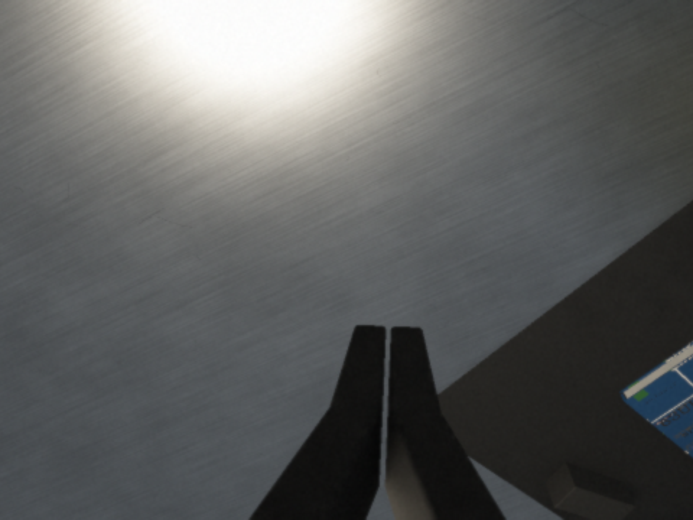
is the camera less than 400mm away from the surface at (80, 126)
Yes or no?
Yes
Tell me how far into the scene the surface at (83, 132) sits, measured from the camera. No need to be exact. Answer in a sentence.
The surface at (83, 132) appears at a camera distance of 344mm.
how far away is the surface at (84, 148) from the surface at (182, 150)
No need to be exact. Answer in a sentence.
The estimated distance from the surface at (84, 148) to the surface at (182, 150) is 51mm.
